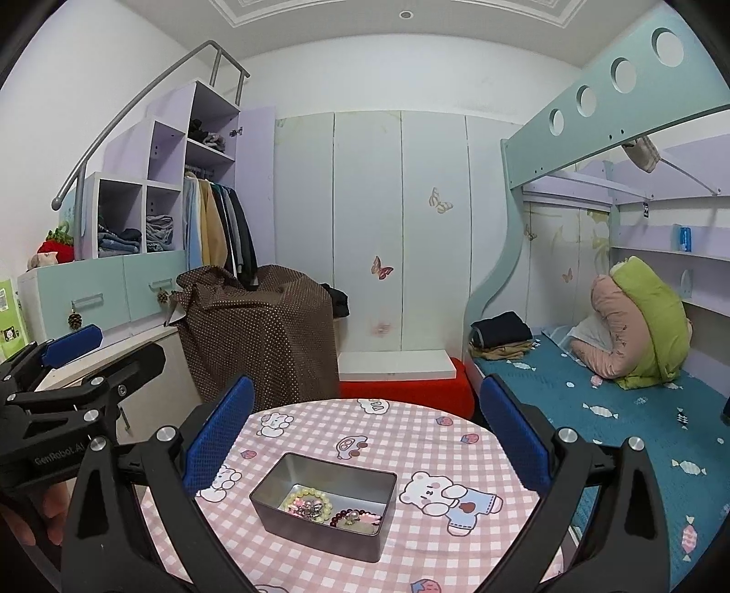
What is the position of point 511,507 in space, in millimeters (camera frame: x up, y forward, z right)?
(-268, 247, 186)

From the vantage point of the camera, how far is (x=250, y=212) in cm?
150.6

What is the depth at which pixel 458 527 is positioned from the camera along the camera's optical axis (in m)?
0.236

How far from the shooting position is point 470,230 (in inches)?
59.33

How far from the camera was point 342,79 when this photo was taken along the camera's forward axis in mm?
1394

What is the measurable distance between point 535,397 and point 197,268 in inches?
60.26

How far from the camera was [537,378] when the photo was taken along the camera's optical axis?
107.1cm

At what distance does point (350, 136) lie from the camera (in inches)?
57.78

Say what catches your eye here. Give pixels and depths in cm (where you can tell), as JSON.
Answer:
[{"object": "pink checked cloth", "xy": [411, 456], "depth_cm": 38.3}, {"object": "bunk bed", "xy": [616, 388]}, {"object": "pale yellow bead bracelet", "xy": [307, 501]}, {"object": "dark red bead bracelet", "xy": [343, 519]}]

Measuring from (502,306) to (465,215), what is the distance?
0.587m

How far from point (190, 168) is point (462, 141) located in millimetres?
1563

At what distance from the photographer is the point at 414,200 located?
150.8 centimetres

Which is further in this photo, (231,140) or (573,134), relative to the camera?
(231,140)

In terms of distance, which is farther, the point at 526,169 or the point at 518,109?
the point at 518,109

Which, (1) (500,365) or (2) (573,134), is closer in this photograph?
(2) (573,134)

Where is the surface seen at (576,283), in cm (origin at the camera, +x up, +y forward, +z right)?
(9.0, 146.8, 138.5)

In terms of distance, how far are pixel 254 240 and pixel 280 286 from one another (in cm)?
46.6

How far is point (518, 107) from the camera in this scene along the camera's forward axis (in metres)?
1.324
